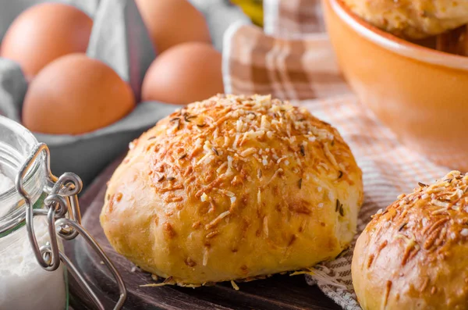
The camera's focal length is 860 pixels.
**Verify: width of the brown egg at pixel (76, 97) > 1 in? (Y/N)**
Y

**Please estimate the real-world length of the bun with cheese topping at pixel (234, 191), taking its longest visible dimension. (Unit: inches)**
3.4 in

